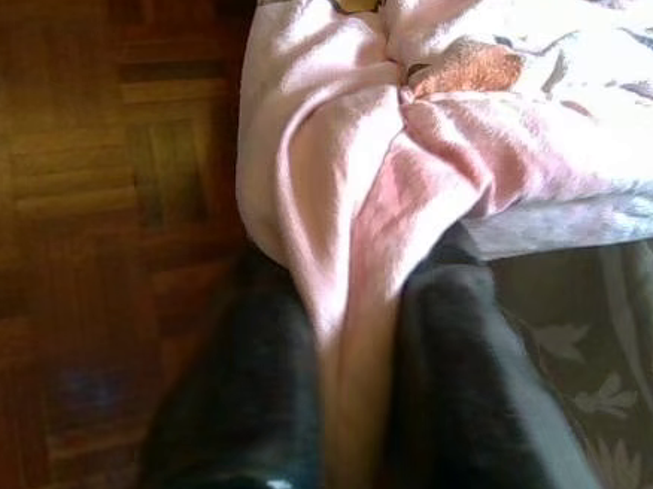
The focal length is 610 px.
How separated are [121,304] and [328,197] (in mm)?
676

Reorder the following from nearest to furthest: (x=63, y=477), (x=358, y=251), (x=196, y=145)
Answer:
(x=358, y=251) → (x=63, y=477) → (x=196, y=145)

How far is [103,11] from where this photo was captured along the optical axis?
803 mm

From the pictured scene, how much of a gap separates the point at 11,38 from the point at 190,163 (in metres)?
0.276

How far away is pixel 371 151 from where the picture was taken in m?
0.080

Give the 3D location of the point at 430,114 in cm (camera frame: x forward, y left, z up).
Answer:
(8.8, -1.5, 1.9)

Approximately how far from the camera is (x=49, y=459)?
0.652 meters

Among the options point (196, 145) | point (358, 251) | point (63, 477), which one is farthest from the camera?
point (196, 145)

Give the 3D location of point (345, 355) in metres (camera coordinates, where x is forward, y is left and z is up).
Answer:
(0.068, -0.002, -0.013)

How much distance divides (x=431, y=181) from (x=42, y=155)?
0.743m

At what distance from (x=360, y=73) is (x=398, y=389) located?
0.203ft

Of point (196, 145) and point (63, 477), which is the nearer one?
point (63, 477)

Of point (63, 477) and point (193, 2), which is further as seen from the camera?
point (193, 2)

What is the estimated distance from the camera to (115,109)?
766 millimetres

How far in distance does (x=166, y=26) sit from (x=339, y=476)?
0.850 metres

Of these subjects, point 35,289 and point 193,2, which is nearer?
point 35,289

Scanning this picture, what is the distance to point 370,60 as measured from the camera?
113mm

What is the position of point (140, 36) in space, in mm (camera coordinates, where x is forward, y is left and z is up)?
(807, 253, 281)

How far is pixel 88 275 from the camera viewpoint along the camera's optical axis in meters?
0.697

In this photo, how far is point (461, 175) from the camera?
0.082 meters

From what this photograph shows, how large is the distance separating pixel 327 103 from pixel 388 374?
43 mm

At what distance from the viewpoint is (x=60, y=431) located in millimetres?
659

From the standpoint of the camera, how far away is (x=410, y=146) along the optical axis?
0.270 feet
